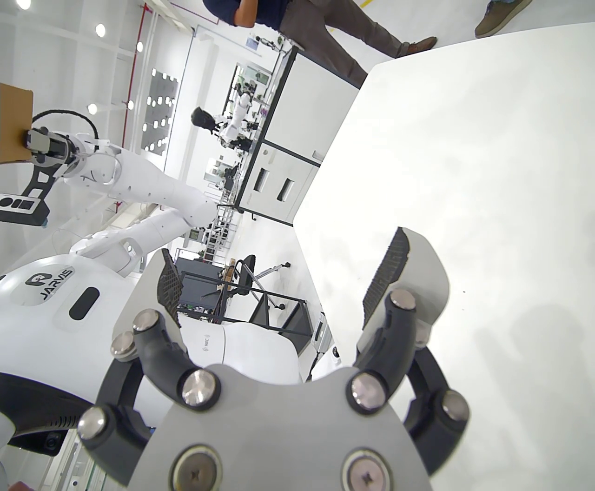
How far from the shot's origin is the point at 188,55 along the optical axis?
524.1cm

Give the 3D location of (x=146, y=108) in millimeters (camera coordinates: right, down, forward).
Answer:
(-3596, -3273, 5456)

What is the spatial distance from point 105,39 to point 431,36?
19.657ft

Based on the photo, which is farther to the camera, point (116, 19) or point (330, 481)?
point (116, 19)

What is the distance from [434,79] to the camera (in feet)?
1.38

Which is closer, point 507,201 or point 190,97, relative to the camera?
point 507,201

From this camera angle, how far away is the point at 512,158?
25.4cm

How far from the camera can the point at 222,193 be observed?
19.180ft

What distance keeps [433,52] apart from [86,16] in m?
6.22

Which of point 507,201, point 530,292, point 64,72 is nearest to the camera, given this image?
point 530,292

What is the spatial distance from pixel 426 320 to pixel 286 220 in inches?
47.38

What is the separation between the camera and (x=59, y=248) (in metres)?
4.19

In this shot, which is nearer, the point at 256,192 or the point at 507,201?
the point at 507,201

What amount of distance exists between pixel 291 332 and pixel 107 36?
650.7cm

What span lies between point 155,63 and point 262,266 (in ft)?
19.17

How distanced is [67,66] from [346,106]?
219.34 inches

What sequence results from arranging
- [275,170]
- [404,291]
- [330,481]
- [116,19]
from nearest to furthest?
[330,481], [404,291], [275,170], [116,19]

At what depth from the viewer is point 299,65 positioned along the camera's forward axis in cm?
83.9

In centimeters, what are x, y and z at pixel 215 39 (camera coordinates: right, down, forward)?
(-177.6, -478.9, 512.4)

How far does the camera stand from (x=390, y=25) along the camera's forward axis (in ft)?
6.42

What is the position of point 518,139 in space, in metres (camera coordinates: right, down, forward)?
(0.286, -0.123, 0.252)

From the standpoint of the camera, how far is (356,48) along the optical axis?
2518 millimetres

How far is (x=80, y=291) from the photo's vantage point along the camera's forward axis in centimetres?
36.3
